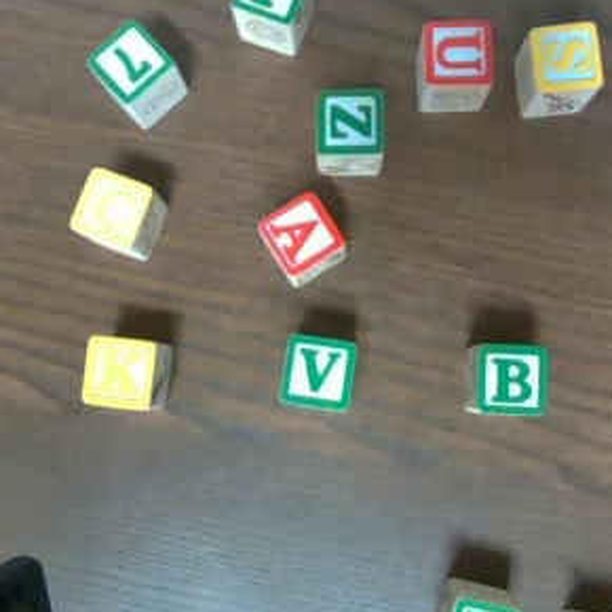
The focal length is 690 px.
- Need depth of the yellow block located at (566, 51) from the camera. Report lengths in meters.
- 0.302 m
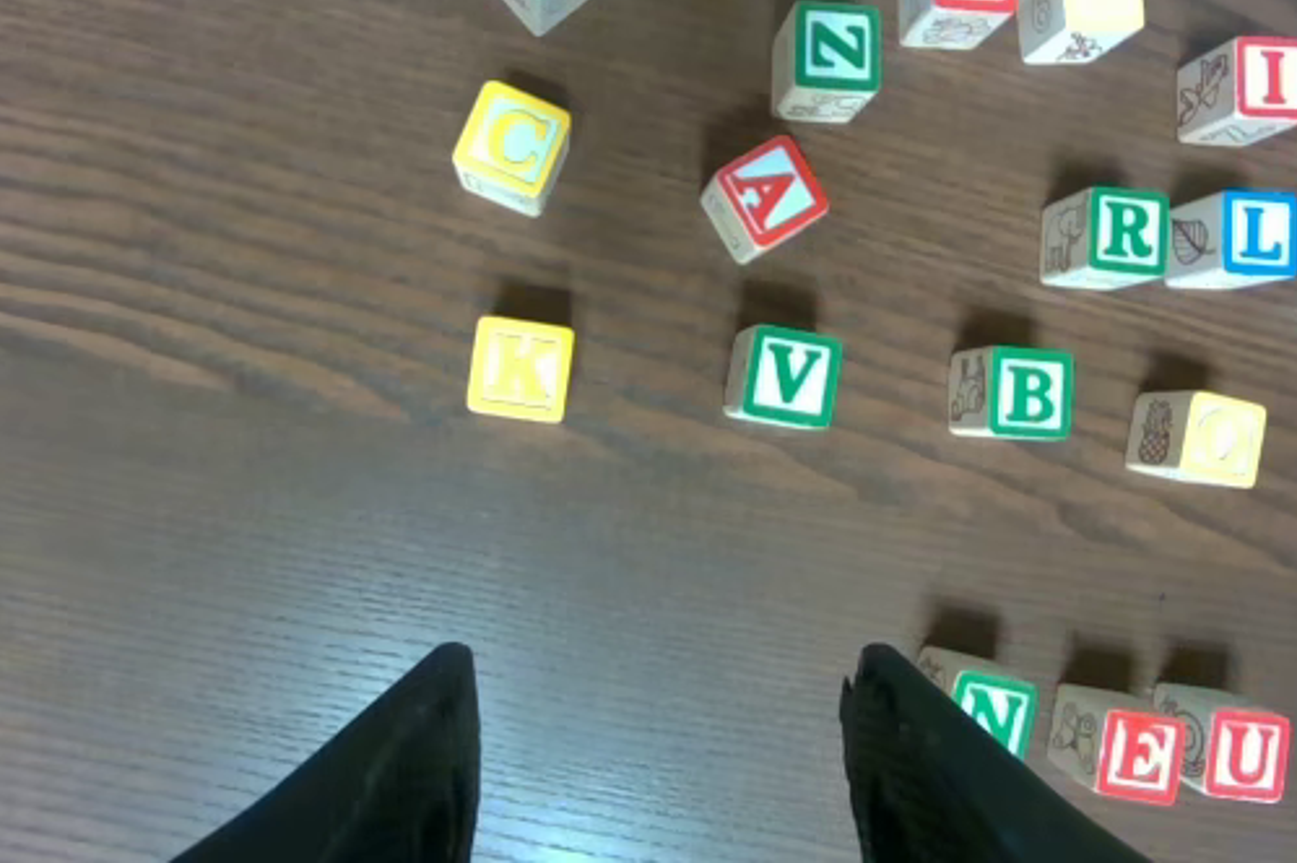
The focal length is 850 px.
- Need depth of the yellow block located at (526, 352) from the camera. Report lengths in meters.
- 0.264 m
